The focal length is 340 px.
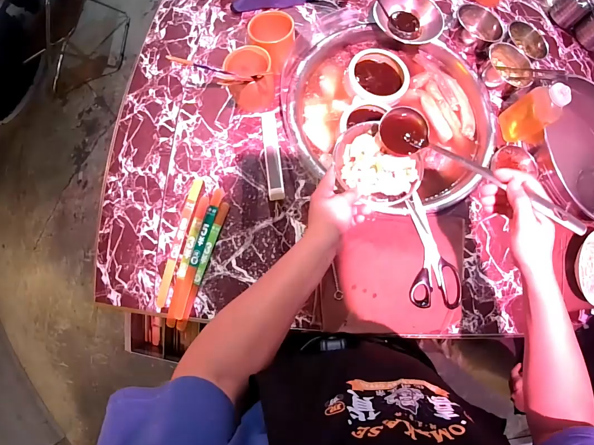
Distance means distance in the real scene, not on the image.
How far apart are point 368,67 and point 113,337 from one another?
1.557 metres

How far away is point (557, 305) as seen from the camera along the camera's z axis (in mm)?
315

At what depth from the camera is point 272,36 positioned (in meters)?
0.566

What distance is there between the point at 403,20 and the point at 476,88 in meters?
0.233

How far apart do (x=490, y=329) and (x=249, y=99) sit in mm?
657

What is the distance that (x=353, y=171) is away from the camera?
564 millimetres

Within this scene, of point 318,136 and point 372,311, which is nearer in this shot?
point 372,311

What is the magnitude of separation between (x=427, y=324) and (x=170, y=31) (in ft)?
2.847

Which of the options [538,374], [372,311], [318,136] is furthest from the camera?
[318,136]

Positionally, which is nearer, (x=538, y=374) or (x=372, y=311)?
(x=538, y=374)

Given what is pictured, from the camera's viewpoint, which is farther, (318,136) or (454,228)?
(318,136)

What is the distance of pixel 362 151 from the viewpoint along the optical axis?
1.869 feet

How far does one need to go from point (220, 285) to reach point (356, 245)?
262mm

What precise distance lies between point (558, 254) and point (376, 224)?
17.59 inches

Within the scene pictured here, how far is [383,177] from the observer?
55.3cm

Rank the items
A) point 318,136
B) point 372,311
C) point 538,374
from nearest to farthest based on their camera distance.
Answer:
1. point 538,374
2. point 372,311
3. point 318,136

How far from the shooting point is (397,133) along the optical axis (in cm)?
51.3

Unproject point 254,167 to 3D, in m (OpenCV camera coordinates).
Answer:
(-0.082, -0.105, 0.650)

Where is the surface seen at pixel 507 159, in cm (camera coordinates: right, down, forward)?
(44.2, -14.4, 62.4)

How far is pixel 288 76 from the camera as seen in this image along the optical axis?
25.88 inches

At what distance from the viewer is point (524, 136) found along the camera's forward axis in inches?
23.85

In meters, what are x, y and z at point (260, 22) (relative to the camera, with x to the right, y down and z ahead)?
(-0.077, -0.372, 0.557)

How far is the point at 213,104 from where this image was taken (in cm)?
66.6
